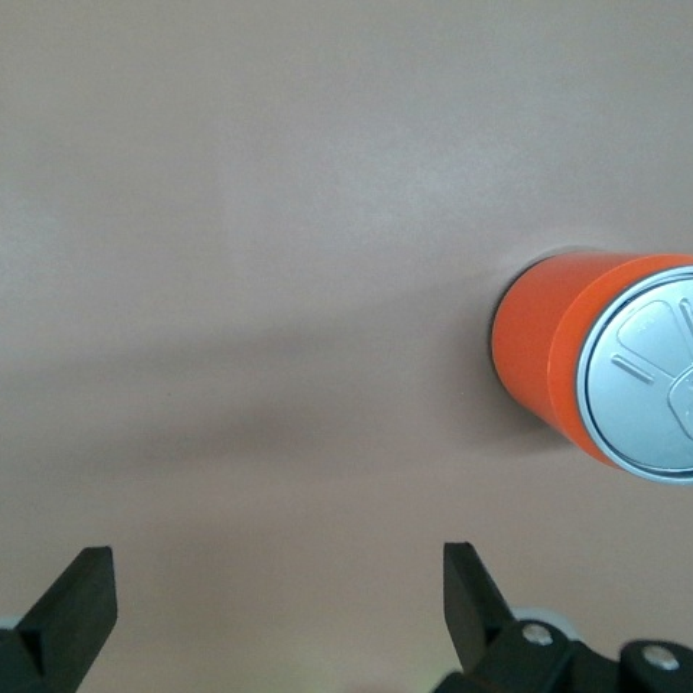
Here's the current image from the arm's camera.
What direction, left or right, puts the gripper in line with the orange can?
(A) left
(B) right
(B)

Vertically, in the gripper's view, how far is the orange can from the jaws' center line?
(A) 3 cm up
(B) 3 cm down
(A)

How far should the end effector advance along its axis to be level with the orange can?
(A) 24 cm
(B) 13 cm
(A)

